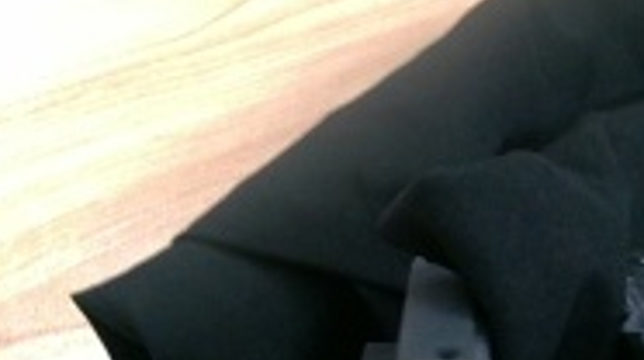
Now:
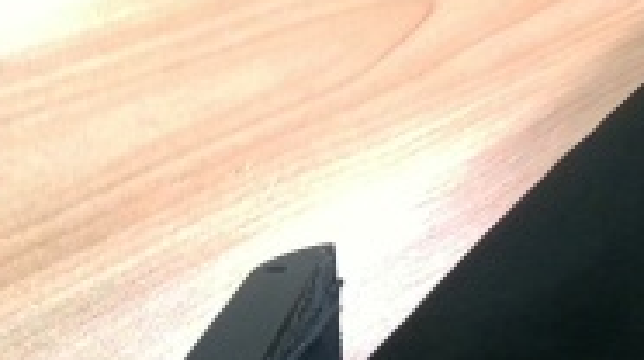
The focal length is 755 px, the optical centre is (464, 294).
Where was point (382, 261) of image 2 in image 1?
[206, 161]
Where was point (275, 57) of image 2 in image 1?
[124, 15]
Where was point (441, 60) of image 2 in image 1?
[266, 24]
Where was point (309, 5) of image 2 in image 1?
out of view
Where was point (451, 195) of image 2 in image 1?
[268, 119]
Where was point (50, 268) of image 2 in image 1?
out of view
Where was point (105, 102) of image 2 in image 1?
out of view
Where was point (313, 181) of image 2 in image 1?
[151, 103]
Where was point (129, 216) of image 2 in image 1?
out of view
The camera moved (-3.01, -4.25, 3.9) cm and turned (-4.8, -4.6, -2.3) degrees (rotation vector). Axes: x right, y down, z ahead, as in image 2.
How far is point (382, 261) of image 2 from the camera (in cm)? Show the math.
Same point in image 1: (206, 161)
Lens distortion: small
With the camera's turn undone = (206, 161) rotated by (4.8, 4.6, 2.3) degrees = (275, 90)
Shift in y = 90 - 261 = -171 px
Pixels from centre = 90 - 294 = -204 px
Depth = (focal length * move down - pixels from centre * move ahead) / shift = (755 * (-4.25) - (-204) * 3.9) / (-171) = (-3208.75 - (-795.6)) / (-171) = -2413.15 / (-171) = 14.1 cm
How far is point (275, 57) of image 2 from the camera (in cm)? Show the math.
Same point in image 1: (124, 15)
Lens distortion: small
With the camera's turn undone = (124, 15) rotated by (4.8, 4.6, 2.3) degrees = (197, -61)
Shift in y = -61 - 57 = -118 px
Pixels from centre = -61 - 294 = -355 px
Depth = (focal length * move down - pixels from centre * move ahead) / shift = (755 * (-4.25) - (-355) * 3.9) / (-118) = (-3208.75 - (-1384.5)) / (-118) = -1824.25 / (-118) = 15.5 cm
